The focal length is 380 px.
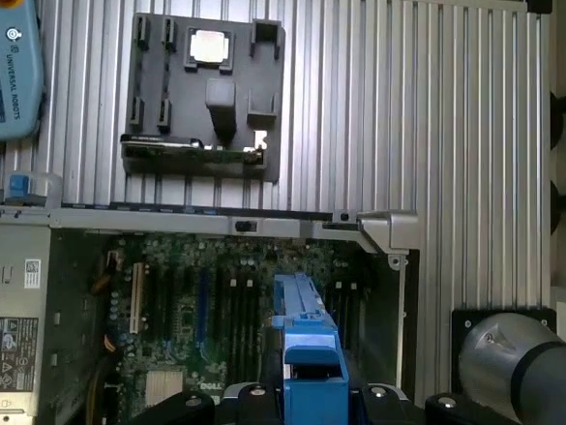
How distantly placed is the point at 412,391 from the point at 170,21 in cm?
51.9

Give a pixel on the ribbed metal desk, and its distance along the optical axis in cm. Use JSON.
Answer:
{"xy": [433, 122], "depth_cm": 55.4}

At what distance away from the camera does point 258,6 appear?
1.751 feet

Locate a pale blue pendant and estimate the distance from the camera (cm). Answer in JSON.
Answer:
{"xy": [3, 64], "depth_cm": 45.6}

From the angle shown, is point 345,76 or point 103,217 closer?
point 103,217

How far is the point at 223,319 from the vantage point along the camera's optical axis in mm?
491

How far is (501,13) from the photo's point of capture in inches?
22.94

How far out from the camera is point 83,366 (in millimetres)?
416

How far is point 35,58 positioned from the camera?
45.8cm

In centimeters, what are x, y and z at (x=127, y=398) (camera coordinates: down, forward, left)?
(23.5, 47.5, 19.7)

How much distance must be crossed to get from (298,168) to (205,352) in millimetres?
273

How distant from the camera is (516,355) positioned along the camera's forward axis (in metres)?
0.476

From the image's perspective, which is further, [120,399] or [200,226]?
[120,399]

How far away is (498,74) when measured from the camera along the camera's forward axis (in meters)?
0.575

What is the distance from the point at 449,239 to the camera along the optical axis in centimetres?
55.4

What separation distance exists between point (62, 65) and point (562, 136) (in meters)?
1.620

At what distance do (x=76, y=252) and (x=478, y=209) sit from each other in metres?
0.533

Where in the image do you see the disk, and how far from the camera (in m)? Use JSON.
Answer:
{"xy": [308, 349], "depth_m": 0.110}

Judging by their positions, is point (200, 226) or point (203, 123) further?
point (203, 123)

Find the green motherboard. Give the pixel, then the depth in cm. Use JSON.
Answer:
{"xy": [211, 306], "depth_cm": 49.0}

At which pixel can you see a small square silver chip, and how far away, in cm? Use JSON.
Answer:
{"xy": [209, 46], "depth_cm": 50.2}

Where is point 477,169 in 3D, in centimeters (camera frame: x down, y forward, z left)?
(-6.3, 56.4, -28.8)

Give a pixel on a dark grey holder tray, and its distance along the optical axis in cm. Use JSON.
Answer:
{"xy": [206, 93], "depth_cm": 37.8}
